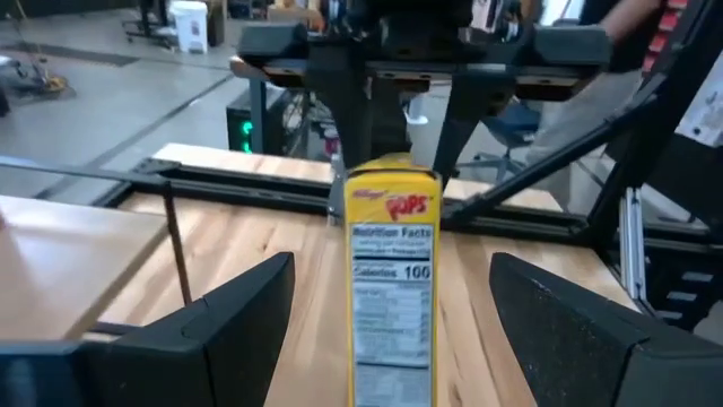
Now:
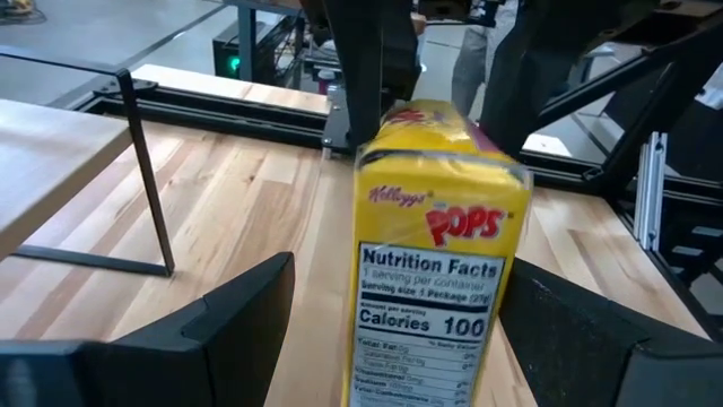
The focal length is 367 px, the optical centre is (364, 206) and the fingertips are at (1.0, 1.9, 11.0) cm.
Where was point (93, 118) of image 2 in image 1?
[137, 216]
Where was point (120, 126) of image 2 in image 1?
[160, 222]
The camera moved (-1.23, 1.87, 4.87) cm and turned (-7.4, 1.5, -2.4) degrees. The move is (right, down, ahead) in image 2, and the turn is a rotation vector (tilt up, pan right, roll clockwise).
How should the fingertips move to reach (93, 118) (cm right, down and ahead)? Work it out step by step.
In image 1: (137, 216)
Lens distortion: small
With the camera's turn undone = (137, 216) rotated by (7.4, -1.5, 2.4) degrees = (123, 158)
Disparity in y = 158 − 118 = 40 px
Pixels from centre = 158 − 206 = -48 px
Depth = (focal length × move down − pixels from centre × move ahead) ÷ disparity = (367 × 1.87 − (-48) × 4.87) ÷ 40 = (686.29 − (-233.76)) ÷ 40 = 920.05 ÷ 40 = 23.0 cm
Right of the camera ≈ -17.2 cm
Down from the camera ≈ -5.6 cm
From the fingertips = (right, down, depth) − fingertips = (-17.2, -5.6, 23.0) − (1.0, 1.9, 11.0) = (-18.2, -7.5, 12.0) cm
Is that point where the fingertips would close? no
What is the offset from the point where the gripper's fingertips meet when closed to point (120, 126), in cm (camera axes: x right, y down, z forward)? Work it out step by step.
In image 1: (160, 222)
Lens distortion: small
With the camera's turn undone = (160, 222) rotated by (7.4, -1.5, 2.4) degrees = (147, 165)
Disparity in y = 165 − 126 = 39 px
Pixels from centre = 165 − 206 = -41 px
Depth = (focal length × move down − pixels from centre × move ahead) ÷ disparity = (367 × 1.87 − (-41) × 4.87) ÷ 39 = (686.29 − (-199.67)) ÷ 39 = 885.96 ÷ 39 = 22.7 cm
Right of the camera ≈ -15.3 cm
Down from the camera ≈ -5.0 cm
From the fingertips = (right, down, depth) − fingertips = (-15.3, -5.0, 22.7) − (1.0, 1.9, 11.0) = (-16.3, -6.9, 11.7) cm
Is that point where the fingertips would close? no
